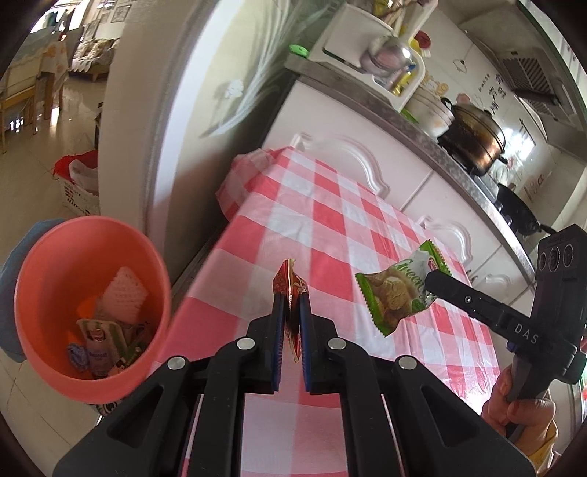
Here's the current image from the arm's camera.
Nearer to camera: pixel x=163, y=114, or pixel x=204, y=210?
pixel x=163, y=114
what is distance between pixel x=163, y=114 and pixel x=251, y=419
roughly 12.6 in
What's the depth to pixel x=449, y=349?
roughly 9.8 in
Tell me if pixel x=396, y=141 is nearer to the camera than 9 in. Reply YES or NO.
NO
